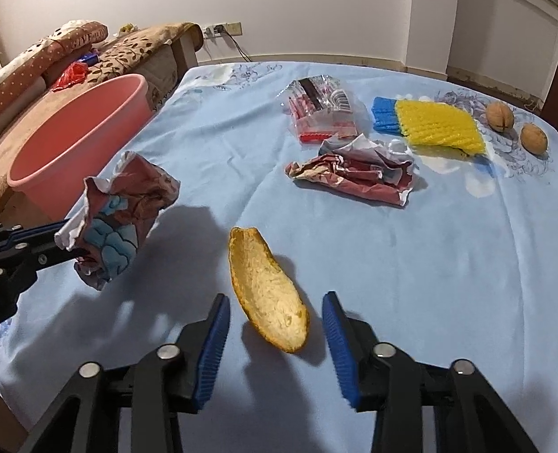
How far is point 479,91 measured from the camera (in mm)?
1313

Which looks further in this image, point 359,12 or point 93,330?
point 359,12

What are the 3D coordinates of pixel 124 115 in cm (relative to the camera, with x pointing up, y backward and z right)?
(11.5, -23.4, -15.8)

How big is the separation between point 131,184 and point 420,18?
1.681 metres

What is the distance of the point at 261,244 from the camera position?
141 millimetres

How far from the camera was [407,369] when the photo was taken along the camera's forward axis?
6.5 centimetres

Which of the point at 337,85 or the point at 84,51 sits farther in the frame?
the point at 84,51

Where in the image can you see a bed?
[13, 77]

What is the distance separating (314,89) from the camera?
0.749 ft

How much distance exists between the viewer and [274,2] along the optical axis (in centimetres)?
120.4

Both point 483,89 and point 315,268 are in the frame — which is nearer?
point 315,268

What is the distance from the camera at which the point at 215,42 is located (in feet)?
4.745

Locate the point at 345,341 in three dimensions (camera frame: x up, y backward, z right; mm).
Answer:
(-38, -84, 22)

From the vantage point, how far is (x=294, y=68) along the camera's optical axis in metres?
0.299

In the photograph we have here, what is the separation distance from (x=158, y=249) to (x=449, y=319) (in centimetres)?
18.3

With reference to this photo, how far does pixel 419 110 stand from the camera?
0.681 ft

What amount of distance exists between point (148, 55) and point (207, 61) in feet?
3.755

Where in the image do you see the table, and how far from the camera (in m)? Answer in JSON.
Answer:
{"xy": [502, 264], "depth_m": 0.137}

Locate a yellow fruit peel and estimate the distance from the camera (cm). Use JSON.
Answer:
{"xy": [266, 290], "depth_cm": 13.2}

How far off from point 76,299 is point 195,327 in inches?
4.84
